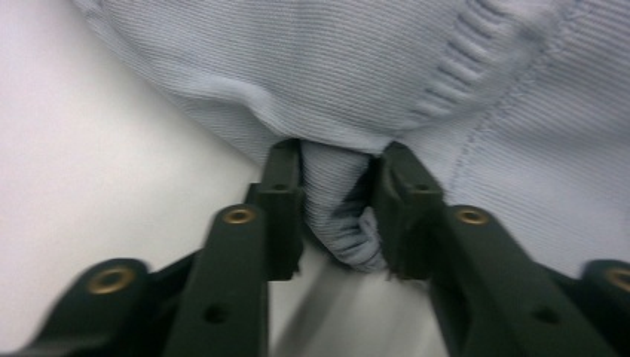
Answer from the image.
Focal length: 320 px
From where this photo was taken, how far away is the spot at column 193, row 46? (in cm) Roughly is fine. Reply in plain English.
It's 11 cm away.
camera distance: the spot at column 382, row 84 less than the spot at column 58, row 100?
Yes.
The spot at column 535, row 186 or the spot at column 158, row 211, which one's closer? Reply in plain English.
I'd say the spot at column 535, row 186.
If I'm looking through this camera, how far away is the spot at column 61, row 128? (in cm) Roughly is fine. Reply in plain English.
13 cm, roughly.
